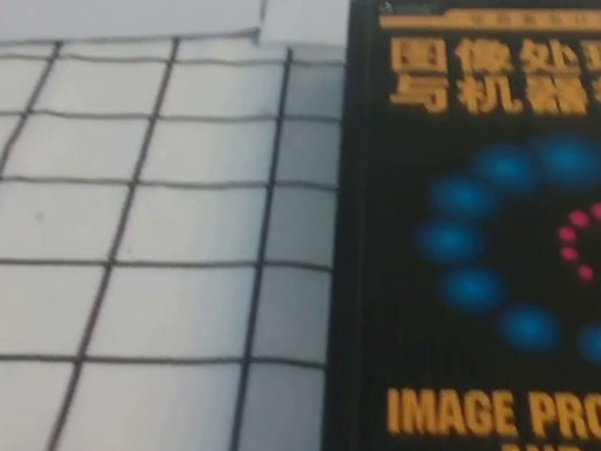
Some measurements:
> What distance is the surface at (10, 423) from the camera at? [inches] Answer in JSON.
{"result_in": 11.3}
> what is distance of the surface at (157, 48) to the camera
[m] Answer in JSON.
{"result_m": 0.425}
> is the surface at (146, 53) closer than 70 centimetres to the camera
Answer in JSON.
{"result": true}
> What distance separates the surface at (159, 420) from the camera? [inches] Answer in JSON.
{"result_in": 11.2}
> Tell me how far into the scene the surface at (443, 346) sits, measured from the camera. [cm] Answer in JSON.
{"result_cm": 25.1}
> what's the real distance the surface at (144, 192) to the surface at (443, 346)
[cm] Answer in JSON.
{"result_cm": 14.6}
